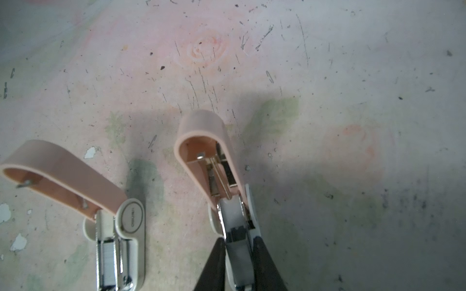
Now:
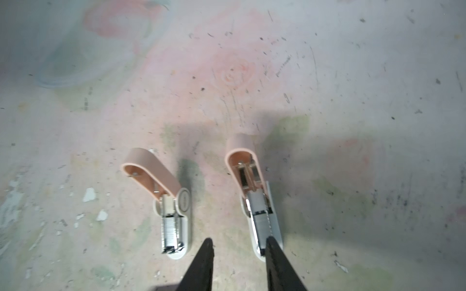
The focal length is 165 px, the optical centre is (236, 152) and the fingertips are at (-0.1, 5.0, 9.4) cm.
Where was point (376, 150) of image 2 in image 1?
[383, 139]
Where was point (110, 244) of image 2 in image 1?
[28, 284]
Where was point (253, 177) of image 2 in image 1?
[226, 179]
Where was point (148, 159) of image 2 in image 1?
[52, 158]
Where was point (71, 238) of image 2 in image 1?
out of view
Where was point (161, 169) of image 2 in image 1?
[83, 174]
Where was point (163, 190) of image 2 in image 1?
[94, 204]
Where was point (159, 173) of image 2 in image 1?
[80, 180]
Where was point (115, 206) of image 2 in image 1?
[39, 229]
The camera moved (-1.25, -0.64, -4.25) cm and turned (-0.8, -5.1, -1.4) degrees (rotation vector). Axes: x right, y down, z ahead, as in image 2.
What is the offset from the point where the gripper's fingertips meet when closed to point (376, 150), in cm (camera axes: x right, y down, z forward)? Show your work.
Match in image 1: (383, 139)
Lens distortion: small
Corrected for the turn = (383, 139) rotated by (0.8, 5.1, 1.4) degrees = (412, 140)
Parallax in x = 412 - 376 = 36 px
Pixels from centre = 412 - 236 = 176 px
Depth = (focal length * move right - pixels from centre * move ahead) / parallax = (165 * (-1.25) - 176 * (-4.25)) / 36 = (-206.25 - (-748)) / 36 = 541.75 / 36 = 15.0 cm
Right of the camera = (x - centre x) * depth / focal length = (376 - 236) * 15.0 / 165 = 12.7 cm
Down from the camera = (y - centre y) * depth / focal length = (150 - 152) * 15.0 / 165 = -0.2 cm
From the fingertips = (right, down, depth) - fingertips = (12.7, -0.2, 15.0) - (-0.1, 5.0, 9.4) = (12.8, -5.2, 5.6) cm
Is that point where the fingertips would close? no
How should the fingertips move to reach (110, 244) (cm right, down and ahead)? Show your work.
Match in image 1: (28, 284)
Lens distortion: small
Corrected for the turn = (28, 284) rotated by (0.8, 5.1, 1.4) degrees = (61, 263)
Parallax in x = 61 - 110 = -49 px
Pixels from centre = 61 - 236 = -175 px
Depth = (focal length * move right - pixels from centre * move ahead) / parallax = (165 * (-1.25) - (-175) * (-4.25)) / (-49) = (-206.25 - 743.75) / (-49) = -950 / (-49) = 19.4 cm
Right of the camera: about -15.1 cm
Down from the camera: about 10.2 cm
From the fingertips = (right, down, depth) - fingertips = (-15.1, 10.2, 19.4) - (-0.1, 5.0, 9.4) = (-15.0, 5.2, 10.0) cm
Is that point where the fingertips would close? no
